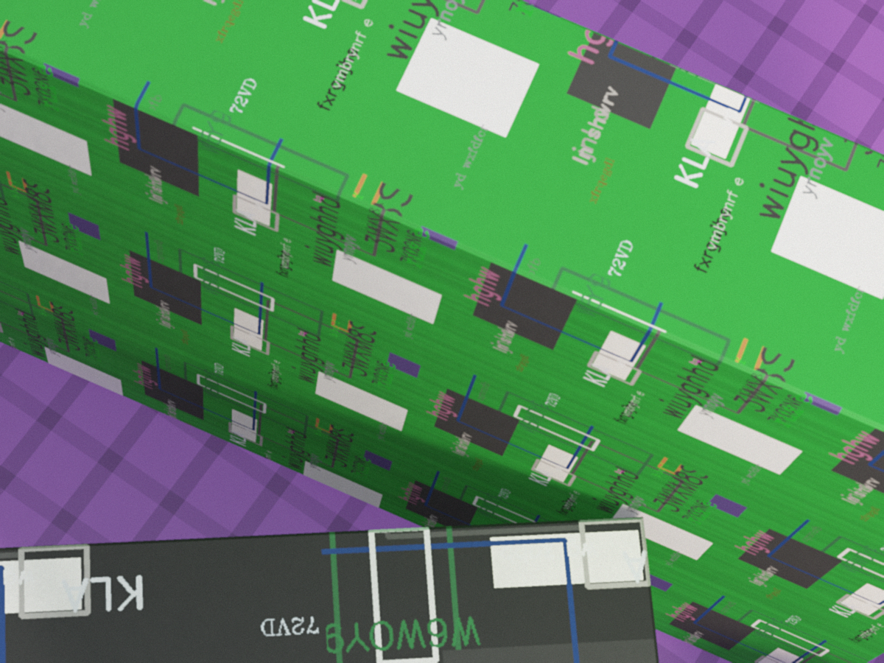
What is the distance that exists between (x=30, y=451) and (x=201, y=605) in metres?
0.123

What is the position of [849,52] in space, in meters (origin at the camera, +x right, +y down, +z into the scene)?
(0.125, -0.085, 0.627)

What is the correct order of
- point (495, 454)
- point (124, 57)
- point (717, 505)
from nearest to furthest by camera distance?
point (124, 57)
point (717, 505)
point (495, 454)

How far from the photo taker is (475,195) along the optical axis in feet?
1.259

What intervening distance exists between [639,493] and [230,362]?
0.350ft

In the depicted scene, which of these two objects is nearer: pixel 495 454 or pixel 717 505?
pixel 717 505

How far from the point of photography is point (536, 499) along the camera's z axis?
49.9cm

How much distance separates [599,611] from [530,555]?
0.79 inches

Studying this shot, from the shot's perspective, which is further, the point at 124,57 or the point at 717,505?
the point at 717,505

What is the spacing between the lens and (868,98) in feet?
2.041

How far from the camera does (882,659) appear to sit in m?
0.564

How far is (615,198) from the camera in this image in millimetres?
387

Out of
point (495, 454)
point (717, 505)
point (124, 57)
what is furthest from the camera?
point (495, 454)

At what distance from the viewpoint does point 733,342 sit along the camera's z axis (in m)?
0.379

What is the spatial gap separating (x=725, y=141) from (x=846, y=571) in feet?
0.375

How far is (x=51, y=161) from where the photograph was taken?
1.399ft

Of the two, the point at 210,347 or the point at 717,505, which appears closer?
the point at 717,505

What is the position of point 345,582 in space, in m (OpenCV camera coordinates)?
(-0.022, 0.056, 0.460)

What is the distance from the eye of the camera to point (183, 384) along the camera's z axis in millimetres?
532

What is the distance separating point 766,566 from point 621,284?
0.120m

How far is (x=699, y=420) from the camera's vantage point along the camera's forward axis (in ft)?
1.343

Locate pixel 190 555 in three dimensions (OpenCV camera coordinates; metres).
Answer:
(-0.056, 0.050, 0.458)
